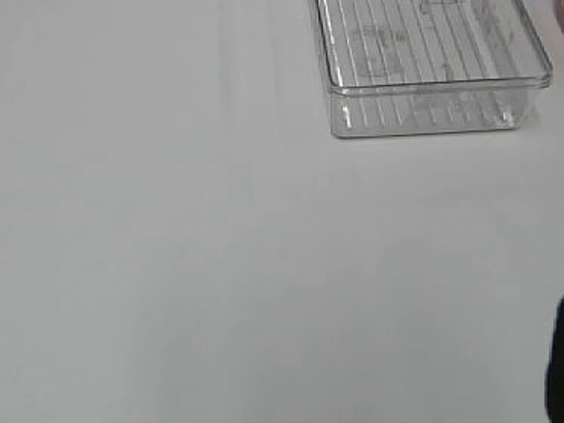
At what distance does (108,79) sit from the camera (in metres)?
0.505

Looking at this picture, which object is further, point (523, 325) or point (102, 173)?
point (102, 173)

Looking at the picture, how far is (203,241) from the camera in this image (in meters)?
0.429

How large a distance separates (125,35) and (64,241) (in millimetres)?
179

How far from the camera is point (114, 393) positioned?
376 mm

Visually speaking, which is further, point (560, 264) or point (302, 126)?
point (302, 126)

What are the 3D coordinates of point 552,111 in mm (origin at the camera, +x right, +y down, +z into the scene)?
(177, -66, 496)

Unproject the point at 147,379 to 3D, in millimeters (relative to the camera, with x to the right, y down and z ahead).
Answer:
(-67, 84, 380)

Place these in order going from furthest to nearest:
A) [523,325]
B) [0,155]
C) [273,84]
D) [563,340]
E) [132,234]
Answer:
1. [273,84]
2. [0,155]
3. [132,234]
4. [523,325]
5. [563,340]

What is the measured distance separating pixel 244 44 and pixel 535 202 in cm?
22.4

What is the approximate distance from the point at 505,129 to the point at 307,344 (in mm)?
200

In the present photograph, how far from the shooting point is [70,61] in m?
0.515

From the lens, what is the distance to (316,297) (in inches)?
16.13

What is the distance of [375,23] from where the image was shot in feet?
1.789

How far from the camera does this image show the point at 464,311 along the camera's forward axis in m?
0.407

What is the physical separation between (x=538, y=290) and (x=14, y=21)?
1.313 feet

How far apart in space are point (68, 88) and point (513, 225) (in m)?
0.298

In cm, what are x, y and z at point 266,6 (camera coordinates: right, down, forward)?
(-1.2, -15.4, 55.4)

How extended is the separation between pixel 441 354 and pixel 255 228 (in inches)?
4.83

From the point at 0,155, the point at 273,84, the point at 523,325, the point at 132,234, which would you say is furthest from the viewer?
the point at 273,84

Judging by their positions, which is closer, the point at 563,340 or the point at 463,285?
the point at 563,340

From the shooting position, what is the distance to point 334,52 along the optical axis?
1.713 feet

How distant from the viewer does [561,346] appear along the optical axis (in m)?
0.121
